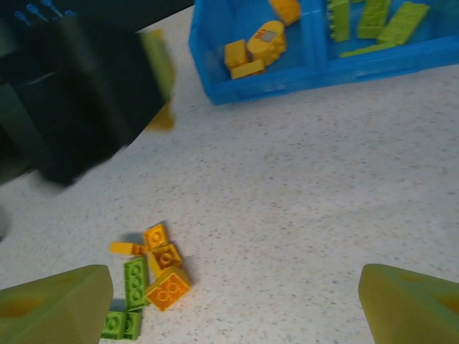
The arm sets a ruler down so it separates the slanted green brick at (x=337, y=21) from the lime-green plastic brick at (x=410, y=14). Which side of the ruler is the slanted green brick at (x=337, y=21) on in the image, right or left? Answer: Left
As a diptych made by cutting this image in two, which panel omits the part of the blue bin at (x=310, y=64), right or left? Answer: Left
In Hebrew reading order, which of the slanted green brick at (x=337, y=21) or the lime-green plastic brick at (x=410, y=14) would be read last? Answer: The slanted green brick
